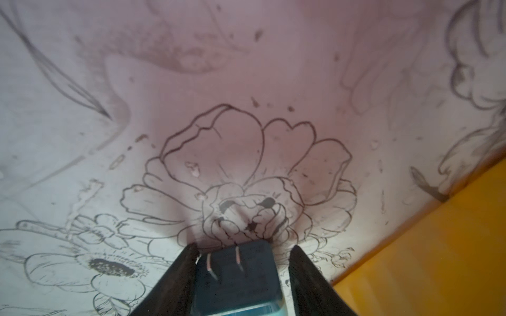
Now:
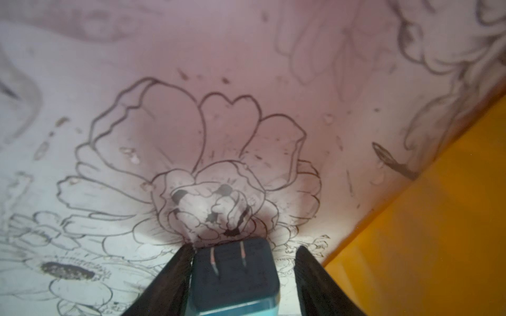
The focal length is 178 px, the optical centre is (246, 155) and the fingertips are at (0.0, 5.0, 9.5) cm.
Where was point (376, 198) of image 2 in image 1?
[404, 216]
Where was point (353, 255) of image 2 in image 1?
[376, 268]
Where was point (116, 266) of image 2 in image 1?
[155, 266]
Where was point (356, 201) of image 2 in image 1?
[385, 218]
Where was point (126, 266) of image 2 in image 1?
[163, 266]
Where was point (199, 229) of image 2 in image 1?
[237, 236]
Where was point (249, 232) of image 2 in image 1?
[282, 242]
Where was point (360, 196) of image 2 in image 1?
[390, 213]
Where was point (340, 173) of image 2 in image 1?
[376, 192]
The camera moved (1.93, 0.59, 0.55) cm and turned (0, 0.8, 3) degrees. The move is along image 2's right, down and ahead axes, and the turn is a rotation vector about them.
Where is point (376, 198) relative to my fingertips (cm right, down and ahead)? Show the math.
Same point in image 1: (404, 216)
Lens distortion: small
Corrected for the turn = (404, 216) rotated by (0, -0.8, -3) degrees = (403, 207)
Parallax in x = 403 - 376 = 27 px
Pixels from centre = 403 - 246 = 157 px
Depth = (focal length × move right - pixels from centre × move ahead) / parallax = (178 × 1.93 - 157 × 0.55) / 27 = (343.54 - 86.35) / 27 = 257.19 / 27 = 9.5 cm
Right of the camera = (x - centre x) × depth / focal length = (376 - 246) × 9.5 / 178 = 6.9 cm
Down from the camera = (y - centre y) × depth / focal length = (198 - 155) × 9.5 / 178 = 2.3 cm
From the fingertips = (right, down, depth) - fingertips = (6.9, 2.3, 9.5) - (0.0, 5.0, 9.5) = (6.9, -2.7, 0.0) cm
If I closed now, would that point be between the fingertips? no
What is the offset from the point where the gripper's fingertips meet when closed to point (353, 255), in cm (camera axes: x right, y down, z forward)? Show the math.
Same point in image 1: (376, 268)
Lens distortion: small
Corrected for the turn = (376, 268) rotated by (0, -0.8, -3) degrees = (378, 260)
Parallax in x = 378 - 353 = 25 px
Pixels from centre = 378 - 246 = 132 px
Depth = (focal length × move right - pixels from centre × move ahead) / parallax = (178 × 1.93 - 132 × 0.55) / 25 = (343.54 - 72.6) / 25 = 270.94 / 25 = 10.8 cm
Right of the camera ≈ 6.5 cm
Down from the camera ≈ 5.7 cm
From the fingertips = (right, down, depth) - fingertips = (6.5, 5.7, 10.8) - (0.0, 5.0, 9.5) = (6.5, 0.7, 1.3) cm
If I closed now, would that point be between the fingertips? no
